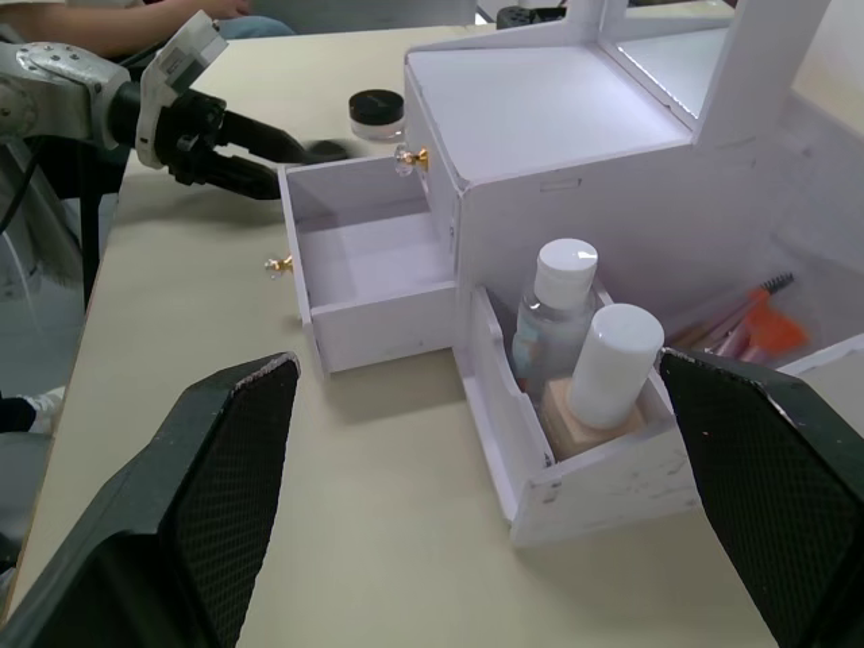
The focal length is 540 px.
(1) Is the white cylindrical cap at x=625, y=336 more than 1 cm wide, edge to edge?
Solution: yep
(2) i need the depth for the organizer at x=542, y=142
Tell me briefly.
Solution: The z-distance from the camera to the organizer at x=542, y=142 is 25.6 cm.
